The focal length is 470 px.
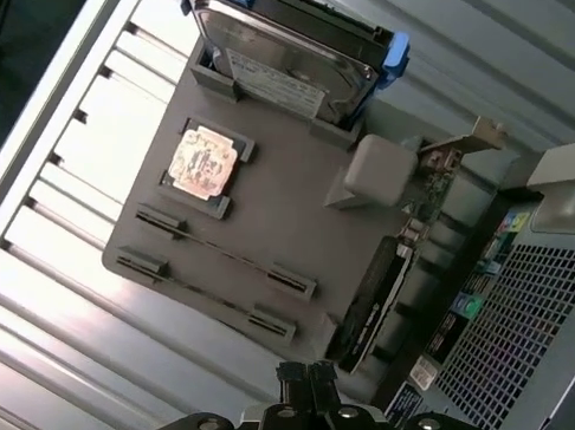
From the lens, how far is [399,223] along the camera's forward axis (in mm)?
364

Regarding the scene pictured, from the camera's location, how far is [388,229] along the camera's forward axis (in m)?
0.36

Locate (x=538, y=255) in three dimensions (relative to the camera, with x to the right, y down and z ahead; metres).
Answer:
(0.154, 0.025, 0.285)

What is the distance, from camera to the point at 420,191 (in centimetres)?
36.0

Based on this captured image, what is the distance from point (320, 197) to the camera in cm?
36.3

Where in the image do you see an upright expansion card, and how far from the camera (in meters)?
(378, 287), 0.291 meters

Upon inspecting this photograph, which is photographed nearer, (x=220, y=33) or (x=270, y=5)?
(x=270, y=5)

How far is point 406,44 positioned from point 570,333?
15.7 centimetres

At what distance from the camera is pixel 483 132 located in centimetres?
24.8

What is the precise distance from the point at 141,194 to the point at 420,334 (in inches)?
9.53

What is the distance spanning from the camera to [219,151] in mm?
349

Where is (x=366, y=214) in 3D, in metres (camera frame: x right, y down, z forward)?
(0.061, 0.000, 0.363)

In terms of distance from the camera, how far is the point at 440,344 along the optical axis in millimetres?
337

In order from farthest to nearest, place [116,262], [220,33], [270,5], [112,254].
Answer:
[112,254], [116,262], [220,33], [270,5]

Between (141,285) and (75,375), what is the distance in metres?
0.09

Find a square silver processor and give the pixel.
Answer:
(201, 160)

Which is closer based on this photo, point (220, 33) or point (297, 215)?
point (220, 33)

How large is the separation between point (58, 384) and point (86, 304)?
0.07m

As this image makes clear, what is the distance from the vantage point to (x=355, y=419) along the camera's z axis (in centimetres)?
10.3

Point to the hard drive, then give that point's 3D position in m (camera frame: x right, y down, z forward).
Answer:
[283,47], at (-0.002, -0.081, 0.228)
